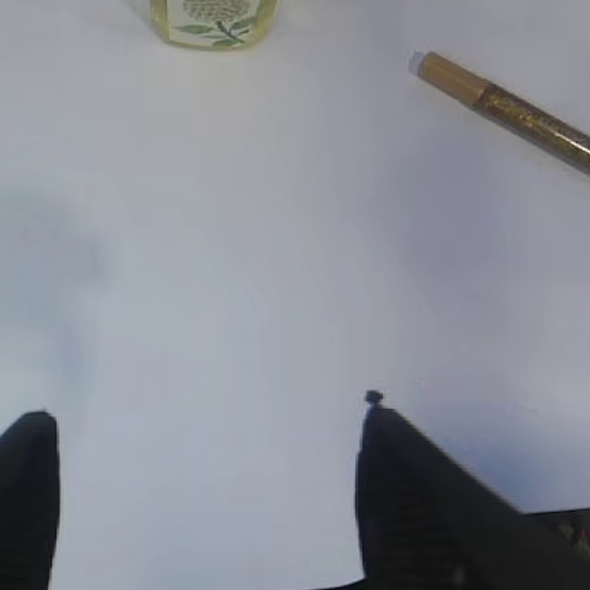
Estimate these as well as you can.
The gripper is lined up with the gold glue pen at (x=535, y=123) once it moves 6 inches right and 1 inch up.
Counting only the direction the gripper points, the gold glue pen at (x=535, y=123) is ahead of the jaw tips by 10 inches.
